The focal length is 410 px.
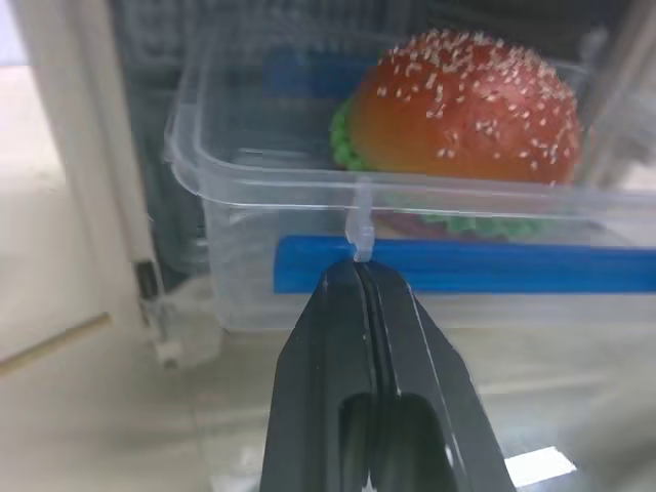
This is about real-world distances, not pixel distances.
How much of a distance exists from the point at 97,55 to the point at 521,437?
7.61 inches

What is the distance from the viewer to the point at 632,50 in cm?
18.0

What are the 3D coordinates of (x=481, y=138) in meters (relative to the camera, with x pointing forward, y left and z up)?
(0.134, -0.051, 0.036)

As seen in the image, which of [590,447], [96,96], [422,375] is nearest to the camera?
[422,375]

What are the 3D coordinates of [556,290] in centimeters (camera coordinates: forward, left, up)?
(12.1, -6.9, -1.3)

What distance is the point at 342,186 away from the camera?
99 mm

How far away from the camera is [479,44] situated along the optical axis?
0.148 meters

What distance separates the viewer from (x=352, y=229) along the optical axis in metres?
0.101

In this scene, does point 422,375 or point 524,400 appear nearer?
point 422,375

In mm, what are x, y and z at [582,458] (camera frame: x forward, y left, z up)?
(153, -97, -81)

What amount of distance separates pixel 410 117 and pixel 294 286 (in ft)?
0.262

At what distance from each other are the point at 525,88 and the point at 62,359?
20.0cm

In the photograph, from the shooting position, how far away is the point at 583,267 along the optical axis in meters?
0.122

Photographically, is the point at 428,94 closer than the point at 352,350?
No

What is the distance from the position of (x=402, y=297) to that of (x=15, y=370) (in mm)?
160

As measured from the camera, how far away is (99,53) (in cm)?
10.8

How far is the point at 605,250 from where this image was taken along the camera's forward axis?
12.2cm

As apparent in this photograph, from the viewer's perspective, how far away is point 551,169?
138 millimetres

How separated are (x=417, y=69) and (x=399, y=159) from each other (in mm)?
34

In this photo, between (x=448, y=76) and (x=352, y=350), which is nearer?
(x=352, y=350)

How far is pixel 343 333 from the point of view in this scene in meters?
0.066

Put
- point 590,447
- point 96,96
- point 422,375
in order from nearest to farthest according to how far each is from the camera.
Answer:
point 422,375 → point 96,96 → point 590,447
